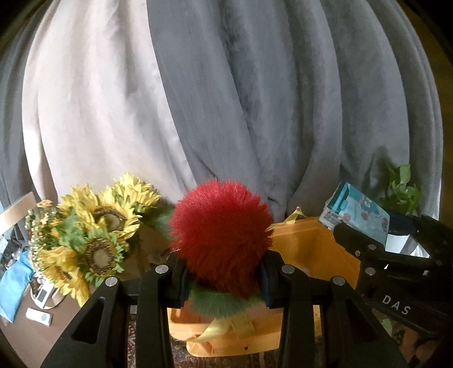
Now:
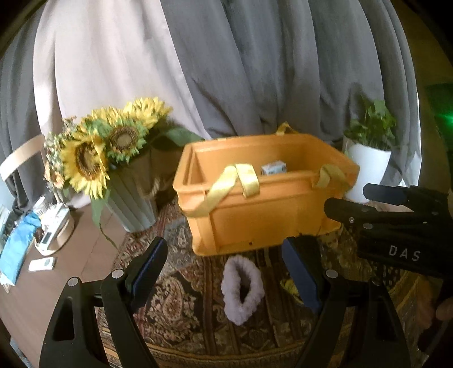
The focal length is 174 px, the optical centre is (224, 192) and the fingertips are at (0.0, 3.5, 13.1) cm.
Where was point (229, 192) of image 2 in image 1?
[221, 335]
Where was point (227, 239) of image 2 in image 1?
[221, 345]
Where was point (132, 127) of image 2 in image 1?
[107, 241]
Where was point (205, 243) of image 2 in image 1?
[200, 346]
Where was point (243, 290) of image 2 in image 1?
out of view
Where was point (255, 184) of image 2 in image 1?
[249, 331]
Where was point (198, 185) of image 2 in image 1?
[187, 326]
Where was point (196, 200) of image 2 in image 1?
[187, 336]
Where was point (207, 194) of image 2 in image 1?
[198, 336]
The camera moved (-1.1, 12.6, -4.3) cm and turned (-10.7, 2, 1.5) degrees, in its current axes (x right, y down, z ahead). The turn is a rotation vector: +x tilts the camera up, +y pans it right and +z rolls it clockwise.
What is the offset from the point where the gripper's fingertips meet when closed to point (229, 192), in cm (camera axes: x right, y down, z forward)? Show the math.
Same point in image 1: (221, 335)
Lens distortion: too large to triangulate
Depth by eye ≈ 21.0 cm
Right of the camera = (x − centre x) × depth / focal length = (229 − 224) × 21.0 / 174 = 0.6 cm
Down from the camera = (y − centre y) × depth / focal length = (192 − 192) × 21.0 / 174 = 0.0 cm
Offset = (right, down, depth) − fingertips = (0.6, 0.0, 21.0) − (0.0, 3.5, 13.1) = (0.6, -3.5, 7.9) cm
Would the fingertips close on that exact spot? no
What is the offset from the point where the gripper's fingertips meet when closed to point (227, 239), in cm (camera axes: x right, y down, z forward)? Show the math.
Same point in image 1: (221, 345)
Lens distortion: too large to triangulate
Depth by eye ≈ 28.1 cm
Right of the camera = (x − centre x) × depth / focal length = (227 − 224) × 28.1 / 174 = 0.5 cm
Down from the camera = (y − centre y) × depth / focal length = (239 − 192) × 28.1 / 174 = 7.6 cm
Offset = (right, down, depth) − fingertips = (0.5, 7.6, 28.1) − (0.0, 3.5, 13.1) = (0.5, 4.1, 15.0) cm
Would the fingertips close on that exact spot? no
